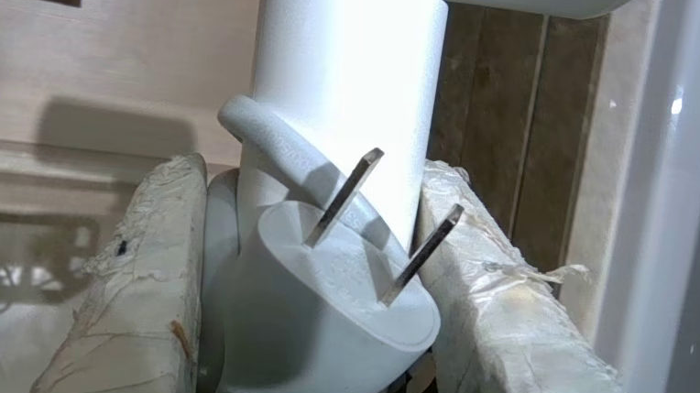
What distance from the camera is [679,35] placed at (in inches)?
18.73

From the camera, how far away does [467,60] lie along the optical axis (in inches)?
23.06

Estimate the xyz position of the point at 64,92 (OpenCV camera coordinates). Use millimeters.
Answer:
(-293, -108, 569)

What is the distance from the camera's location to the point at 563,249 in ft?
1.547

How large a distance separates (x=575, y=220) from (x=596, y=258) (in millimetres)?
37

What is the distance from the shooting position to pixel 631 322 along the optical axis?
1.579 feet

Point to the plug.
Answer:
[325, 310]

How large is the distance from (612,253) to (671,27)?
17.3 cm

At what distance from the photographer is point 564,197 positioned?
475 mm

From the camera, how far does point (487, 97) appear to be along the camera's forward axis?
559 millimetres

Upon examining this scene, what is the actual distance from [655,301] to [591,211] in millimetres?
88

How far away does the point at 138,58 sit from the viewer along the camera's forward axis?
59.9 cm

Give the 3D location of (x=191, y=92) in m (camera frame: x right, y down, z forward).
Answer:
(-0.174, -0.115, 0.629)

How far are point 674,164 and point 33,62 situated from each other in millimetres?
574

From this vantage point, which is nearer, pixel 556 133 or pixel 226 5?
pixel 556 133

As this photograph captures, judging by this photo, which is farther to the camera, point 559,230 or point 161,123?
point 161,123

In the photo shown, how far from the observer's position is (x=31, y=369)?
803 millimetres
